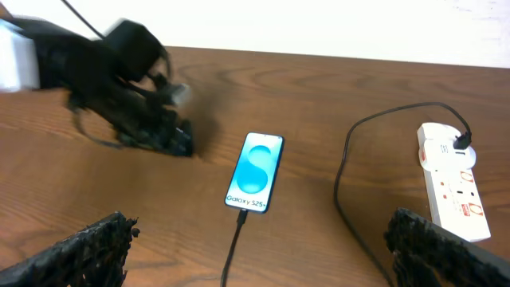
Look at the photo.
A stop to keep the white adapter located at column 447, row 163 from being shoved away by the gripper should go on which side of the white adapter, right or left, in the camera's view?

right

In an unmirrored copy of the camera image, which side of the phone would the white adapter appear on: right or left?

right

